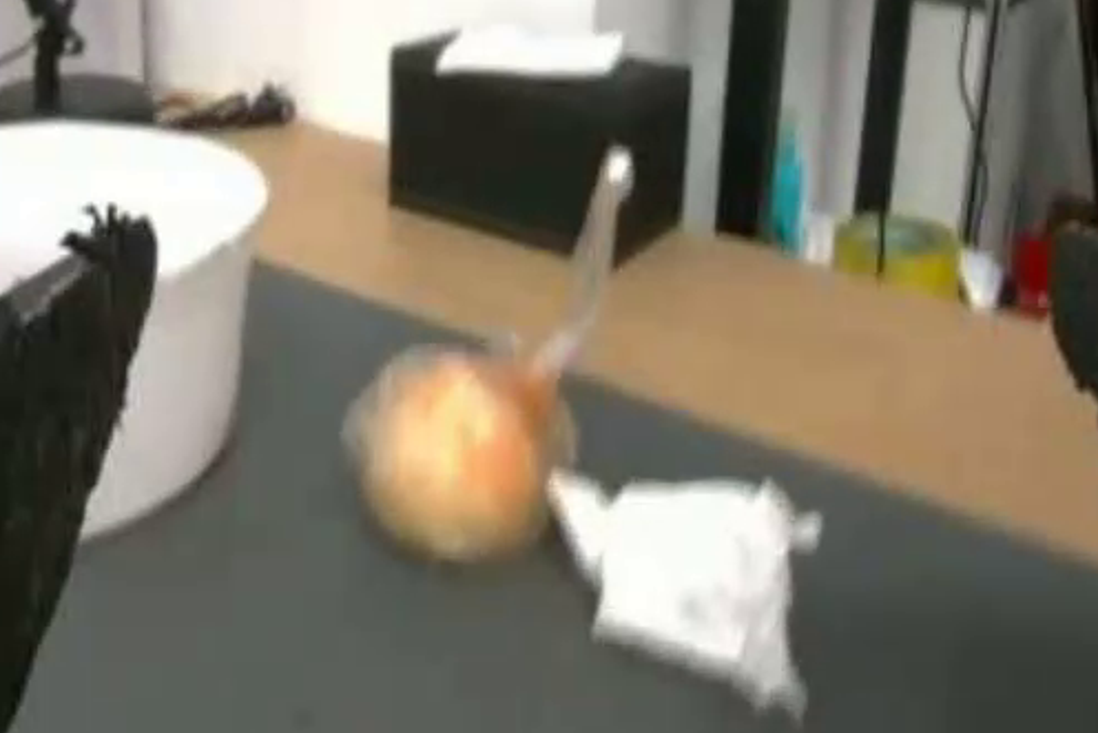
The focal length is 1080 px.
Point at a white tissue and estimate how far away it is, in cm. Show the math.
Location: (519, 52)
Edges: (444, 49), (621, 53)
Span in the image = √((621 − 444)² + (53 − 49)²) = 177 px
Real span ≈ 13.2 cm
Depth = focal length × real span ÷ span in the image = 1080 × 13.2 ÷ 177 = 80.5 cm
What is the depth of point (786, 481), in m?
0.534
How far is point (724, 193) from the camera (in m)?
0.989
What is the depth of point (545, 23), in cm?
90.6
